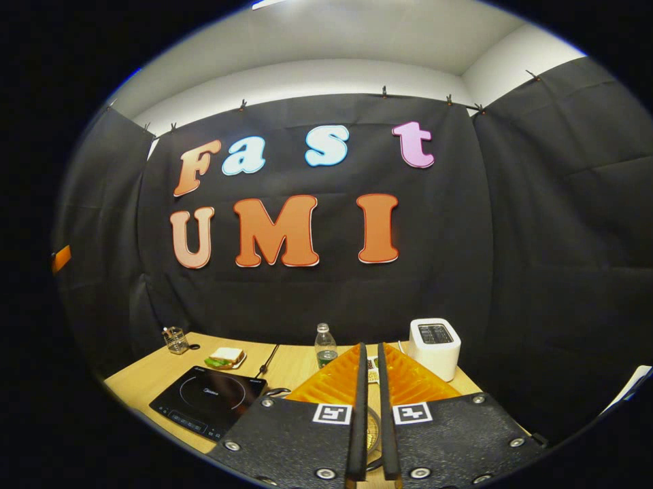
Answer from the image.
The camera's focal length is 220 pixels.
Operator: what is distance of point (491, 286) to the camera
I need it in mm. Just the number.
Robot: 734
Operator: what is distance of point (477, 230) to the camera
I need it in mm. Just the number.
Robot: 764
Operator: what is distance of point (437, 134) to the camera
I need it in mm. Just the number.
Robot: 807
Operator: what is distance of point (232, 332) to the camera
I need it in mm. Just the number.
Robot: 887
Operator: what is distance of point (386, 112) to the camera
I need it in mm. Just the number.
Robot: 849
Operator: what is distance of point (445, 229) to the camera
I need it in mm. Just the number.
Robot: 783
